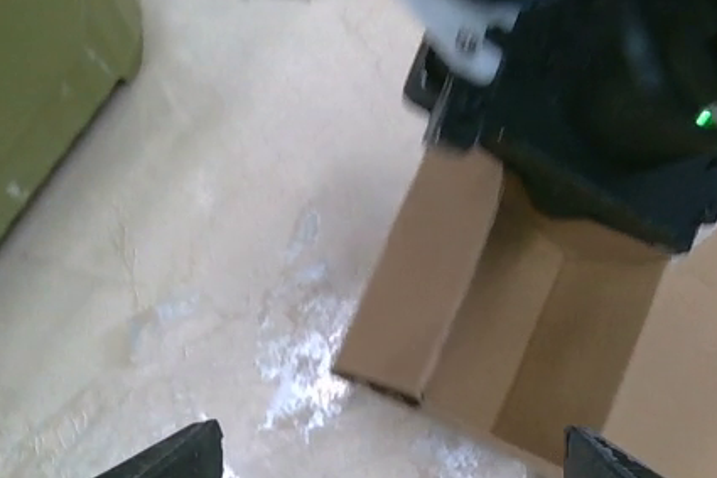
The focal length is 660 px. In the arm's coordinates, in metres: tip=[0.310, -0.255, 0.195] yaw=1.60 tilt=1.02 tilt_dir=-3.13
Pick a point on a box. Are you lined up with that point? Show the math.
Box: at (510, 321)
Going straight down, the gripper lands at: (388, 442)
Error right in the picture: about 0.059 m
Error up in the picture: about 0.059 m
Picture right, in the arm's axes = (cos(yaw), sin(yaw)) = (cos(1.60), sin(1.60)) = (-0.029, 1.000)
Picture up, in the arm's axes = (-sin(yaw), cos(yaw)) = (-1.000, -0.029)
Move = error right * picture right + error up * picture up = 0.059 * (-0.029, 1.000) + 0.059 * (-1.000, -0.029) = (-0.061, 0.057) m
New position = tip + move = (0.310, -0.255) + (-0.061, 0.057) = (0.249, -0.198) m
Length of the move = sqrt((-0.061)^2 + 0.057^2) = 0.083 m
Lined up (within 0.02 m)? 0.083 >= 0.02, so no
